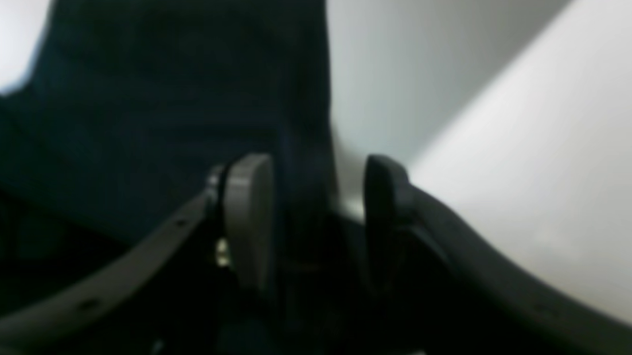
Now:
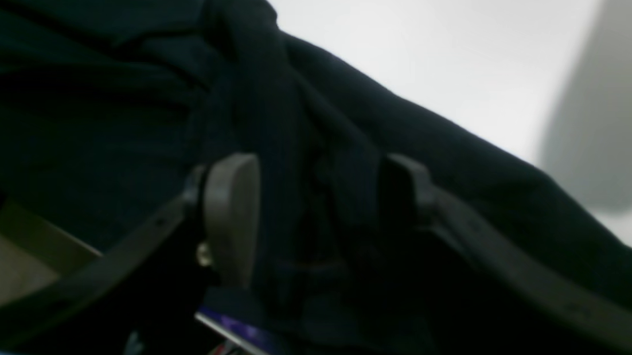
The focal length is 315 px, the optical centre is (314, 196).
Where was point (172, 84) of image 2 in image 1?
out of view
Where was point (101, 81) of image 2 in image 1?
out of view
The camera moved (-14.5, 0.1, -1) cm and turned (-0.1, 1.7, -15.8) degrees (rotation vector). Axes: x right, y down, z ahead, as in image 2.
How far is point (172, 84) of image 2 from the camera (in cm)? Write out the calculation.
Match in image 1: out of view, so can't triangulate
Depth ≈ 18.6 cm
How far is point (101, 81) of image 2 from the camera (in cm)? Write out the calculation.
Match in image 1: out of view, so can't triangulate
Depth ≈ 18.8 cm
